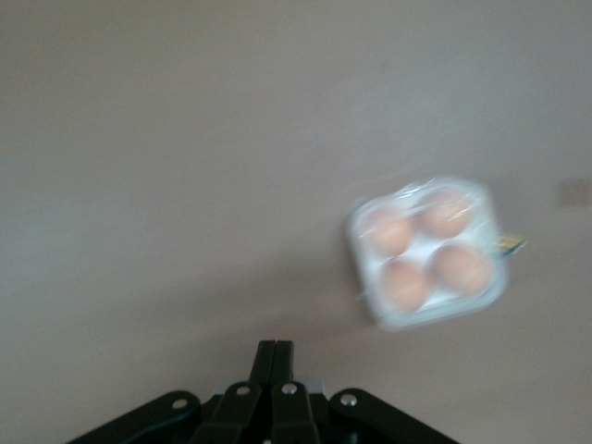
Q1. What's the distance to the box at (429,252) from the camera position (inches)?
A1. 11.3

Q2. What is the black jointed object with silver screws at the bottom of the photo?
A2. It is a gripper.

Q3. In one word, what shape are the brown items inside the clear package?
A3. Oval

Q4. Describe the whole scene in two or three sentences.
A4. A clear package holding four brown eggs rests on a plain greyish-beige surface, and the picture is somewhat blurry. The black fingers of a gripper reach in from the bottom edge. A small brownish patch is visible at the right edge.

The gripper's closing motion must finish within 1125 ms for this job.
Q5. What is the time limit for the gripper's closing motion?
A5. The closing motion must finish within 1125 ms.

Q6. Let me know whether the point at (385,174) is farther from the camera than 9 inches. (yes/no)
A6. Yes

